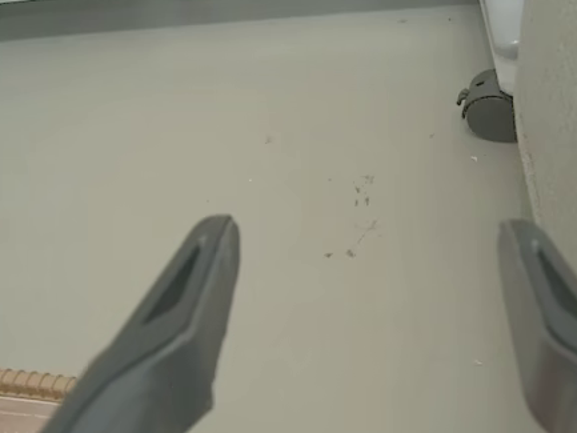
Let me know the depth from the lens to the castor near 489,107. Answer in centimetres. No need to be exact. approximately 52 centimetres
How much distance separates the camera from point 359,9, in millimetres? approximately 679 millimetres
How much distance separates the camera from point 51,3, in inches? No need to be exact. approximately 31 inches
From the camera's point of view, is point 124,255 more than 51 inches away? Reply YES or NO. NO
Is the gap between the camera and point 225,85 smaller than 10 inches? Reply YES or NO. NO
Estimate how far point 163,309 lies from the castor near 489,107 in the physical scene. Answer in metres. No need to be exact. approximately 0.48 metres
